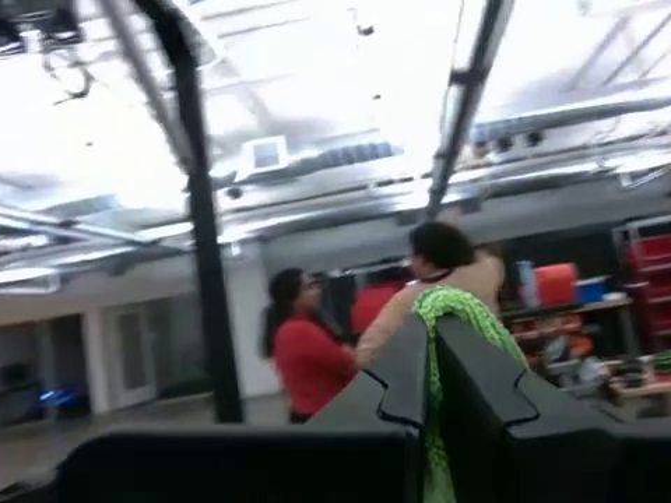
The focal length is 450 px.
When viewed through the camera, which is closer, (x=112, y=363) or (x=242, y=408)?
(x=242, y=408)

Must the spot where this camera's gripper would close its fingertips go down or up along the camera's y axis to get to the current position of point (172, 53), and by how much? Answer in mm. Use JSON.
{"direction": "up", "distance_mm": 321}

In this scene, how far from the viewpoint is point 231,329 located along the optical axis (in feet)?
2.296

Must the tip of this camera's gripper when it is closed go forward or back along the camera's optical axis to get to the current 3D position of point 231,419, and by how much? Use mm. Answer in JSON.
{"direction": "forward", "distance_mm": 560}

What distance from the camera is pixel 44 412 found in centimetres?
536.9

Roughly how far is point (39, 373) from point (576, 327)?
5.654 metres

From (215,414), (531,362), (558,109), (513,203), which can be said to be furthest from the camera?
(513,203)

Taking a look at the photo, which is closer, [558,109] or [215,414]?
[215,414]

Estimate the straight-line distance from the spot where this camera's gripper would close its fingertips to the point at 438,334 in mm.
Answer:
17

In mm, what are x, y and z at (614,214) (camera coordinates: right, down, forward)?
(3077, -411, 4672)

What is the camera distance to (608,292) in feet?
14.278

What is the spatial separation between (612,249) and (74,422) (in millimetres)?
6300

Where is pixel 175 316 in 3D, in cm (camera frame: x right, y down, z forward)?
(-185.0, 76.2, 548.6)

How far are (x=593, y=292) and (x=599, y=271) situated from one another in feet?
1.385

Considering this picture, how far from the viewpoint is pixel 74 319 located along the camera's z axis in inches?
216.36

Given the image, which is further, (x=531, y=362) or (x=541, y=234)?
(x=541, y=234)

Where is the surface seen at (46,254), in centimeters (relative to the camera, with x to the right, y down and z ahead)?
(-316.9, 4.0, 531.5)

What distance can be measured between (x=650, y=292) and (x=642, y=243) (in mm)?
491

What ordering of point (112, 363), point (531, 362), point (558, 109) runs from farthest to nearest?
point (112, 363) → point (558, 109) → point (531, 362)

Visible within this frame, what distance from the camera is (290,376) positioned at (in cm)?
217.1

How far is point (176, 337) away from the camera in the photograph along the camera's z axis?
17.890 feet

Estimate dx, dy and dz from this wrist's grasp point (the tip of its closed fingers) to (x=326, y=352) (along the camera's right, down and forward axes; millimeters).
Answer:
(-58, 462, 2052)

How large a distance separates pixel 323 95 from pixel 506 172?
2.158 meters

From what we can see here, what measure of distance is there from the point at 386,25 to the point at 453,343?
3.165m

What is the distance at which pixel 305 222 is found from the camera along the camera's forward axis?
204.82 inches

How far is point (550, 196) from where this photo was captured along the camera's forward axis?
188.59 inches

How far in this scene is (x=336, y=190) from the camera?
4.974 metres
